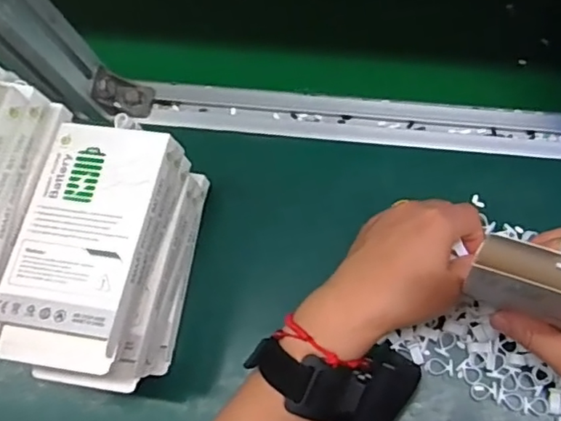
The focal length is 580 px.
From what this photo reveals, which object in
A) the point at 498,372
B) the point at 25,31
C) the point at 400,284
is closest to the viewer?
the point at 400,284

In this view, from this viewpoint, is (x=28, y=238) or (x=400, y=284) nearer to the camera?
(x=400, y=284)

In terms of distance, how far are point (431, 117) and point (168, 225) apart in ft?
0.744

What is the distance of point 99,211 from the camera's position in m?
0.388

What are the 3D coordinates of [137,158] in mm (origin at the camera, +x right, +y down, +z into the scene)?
(-84, -31, 392)

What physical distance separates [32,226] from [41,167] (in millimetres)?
40

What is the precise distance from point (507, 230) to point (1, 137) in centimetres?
33.2

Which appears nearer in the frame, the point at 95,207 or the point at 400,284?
the point at 400,284

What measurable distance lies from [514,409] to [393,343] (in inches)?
3.78

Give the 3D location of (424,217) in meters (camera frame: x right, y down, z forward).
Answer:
(0.093, 0.004, 0.356)

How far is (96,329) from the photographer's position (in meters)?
0.359

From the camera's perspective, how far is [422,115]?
47.7 centimetres

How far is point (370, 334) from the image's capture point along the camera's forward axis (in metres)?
0.332

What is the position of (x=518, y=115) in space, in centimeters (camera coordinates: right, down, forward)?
(20.0, -8.0, 45.9)

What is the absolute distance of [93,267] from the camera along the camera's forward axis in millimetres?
374

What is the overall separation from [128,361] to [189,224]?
106 millimetres

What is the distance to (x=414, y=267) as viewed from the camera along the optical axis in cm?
34.1

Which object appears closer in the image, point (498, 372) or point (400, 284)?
point (400, 284)

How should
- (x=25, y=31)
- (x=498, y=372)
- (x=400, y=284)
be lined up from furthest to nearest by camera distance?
1. (x=25, y=31)
2. (x=498, y=372)
3. (x=400, y=284)

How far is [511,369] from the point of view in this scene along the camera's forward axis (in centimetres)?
37.2

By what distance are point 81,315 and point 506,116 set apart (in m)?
0.348

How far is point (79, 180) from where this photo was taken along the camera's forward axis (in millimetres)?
399

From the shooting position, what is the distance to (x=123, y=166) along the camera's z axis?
1.292 ft
